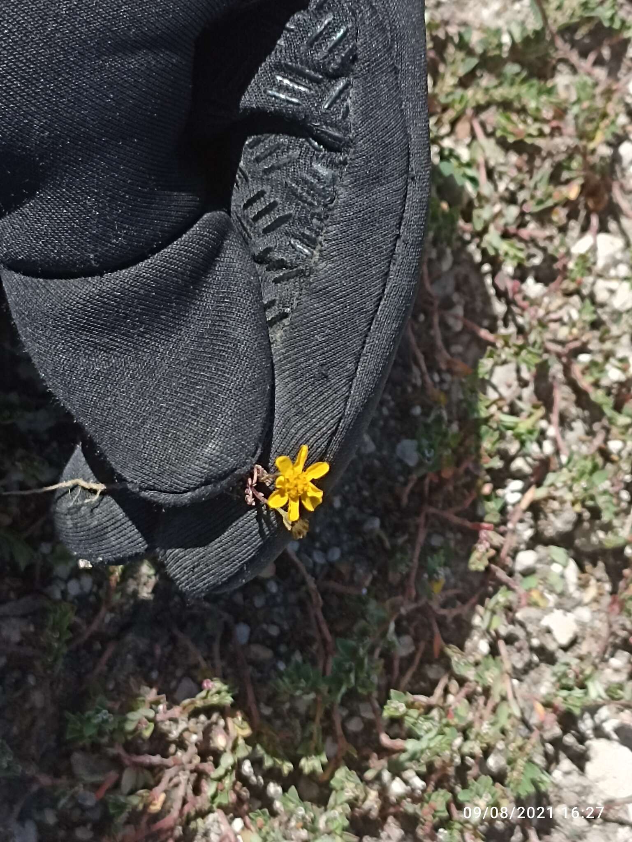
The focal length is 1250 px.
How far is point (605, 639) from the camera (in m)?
0.329
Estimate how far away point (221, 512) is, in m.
0.258
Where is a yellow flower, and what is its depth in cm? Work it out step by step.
Location: (297, 484)
Edge pixels: (287, 518), (306, 445)
Size in the image = sqrt((306 - 287)^2 + (518 - 445)^2) = 75 px
Real size ≈ 1.5 cm
Depth = focal length * real size / size in the image = 1250 * 1.5 / 75 = 25.0 cm
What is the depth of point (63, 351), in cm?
24.5
